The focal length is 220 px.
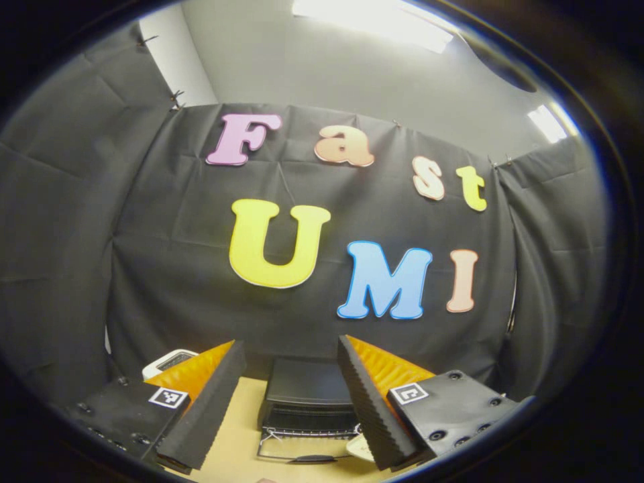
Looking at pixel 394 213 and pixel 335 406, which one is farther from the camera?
pixel 394 213

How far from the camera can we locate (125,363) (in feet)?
1.592

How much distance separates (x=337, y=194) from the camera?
0.818 m

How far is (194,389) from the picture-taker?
2.62 inches

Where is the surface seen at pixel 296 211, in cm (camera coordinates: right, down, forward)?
(-9.1, -12.5, 77.8)

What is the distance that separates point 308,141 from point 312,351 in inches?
37.95

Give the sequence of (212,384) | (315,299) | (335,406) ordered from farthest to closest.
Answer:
(315,299) > (335,406) > (212,384)

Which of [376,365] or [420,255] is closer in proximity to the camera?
[376,365]

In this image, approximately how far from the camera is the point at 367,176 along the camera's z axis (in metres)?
0.847

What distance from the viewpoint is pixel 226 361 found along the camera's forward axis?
0.338 ft

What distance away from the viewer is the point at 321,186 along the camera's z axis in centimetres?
81.7

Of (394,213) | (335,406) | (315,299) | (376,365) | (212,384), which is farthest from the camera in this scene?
(394,213)

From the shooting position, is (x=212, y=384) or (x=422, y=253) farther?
(x=422, y=253)

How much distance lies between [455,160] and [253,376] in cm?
150.6

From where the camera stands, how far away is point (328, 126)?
2.906 ft

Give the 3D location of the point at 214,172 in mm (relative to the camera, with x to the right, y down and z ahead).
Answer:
(-433, -330, 763)

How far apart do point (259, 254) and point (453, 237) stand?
0.840 meters

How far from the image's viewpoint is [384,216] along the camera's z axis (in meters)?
0.827

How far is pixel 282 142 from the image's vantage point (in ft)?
2.767

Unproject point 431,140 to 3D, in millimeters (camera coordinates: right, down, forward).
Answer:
(627, -619, 953)

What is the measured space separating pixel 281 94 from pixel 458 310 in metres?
2.669

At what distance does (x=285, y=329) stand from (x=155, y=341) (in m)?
0.547

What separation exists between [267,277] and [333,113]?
3.090 ft
